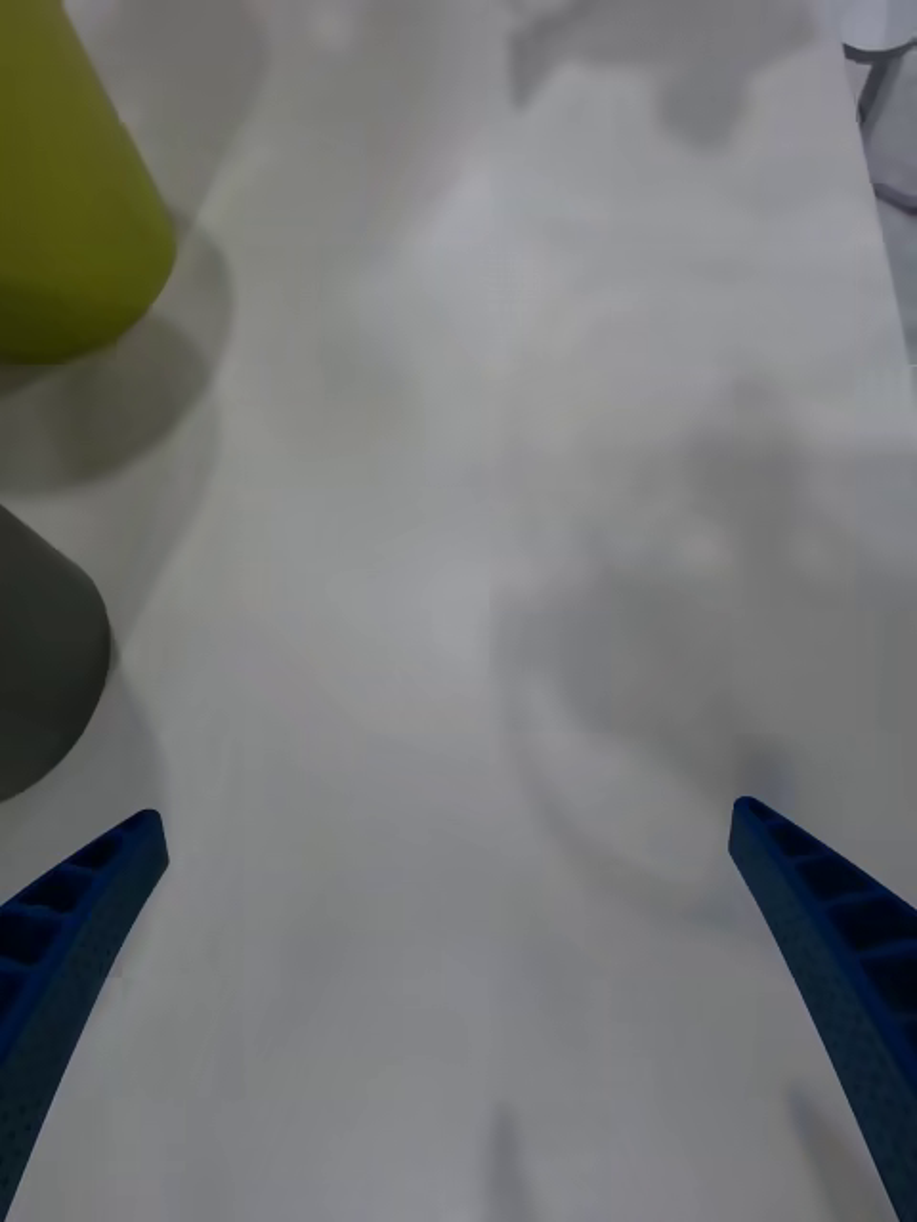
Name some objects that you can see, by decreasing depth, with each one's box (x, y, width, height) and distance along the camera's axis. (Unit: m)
- yellow-green cup: [0, 0, 176, 363]; 0.425 m
- dark gray cup: [0, 508, 111, 292]; 0.361 m

